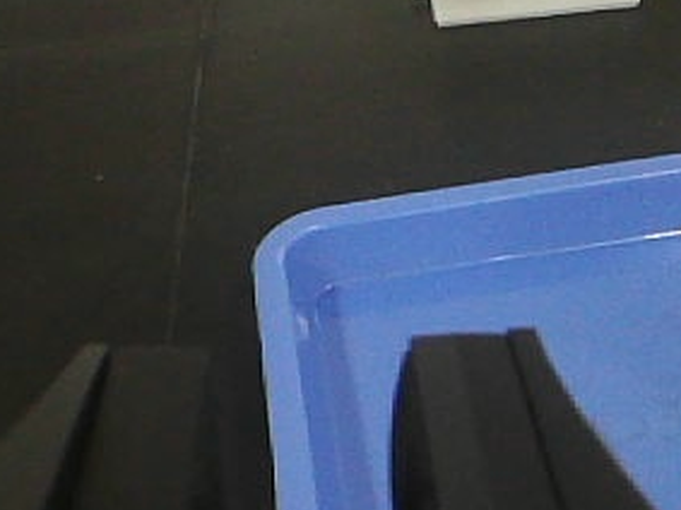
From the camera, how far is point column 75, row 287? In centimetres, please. 57.3 cm.
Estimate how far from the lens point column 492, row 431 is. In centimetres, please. 9.8 cm.
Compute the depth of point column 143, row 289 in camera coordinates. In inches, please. 22.3 in.
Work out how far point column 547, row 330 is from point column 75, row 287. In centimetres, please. 22.3 cm.
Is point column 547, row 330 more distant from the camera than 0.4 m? Yep.
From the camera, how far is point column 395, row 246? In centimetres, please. 54.9 cm.
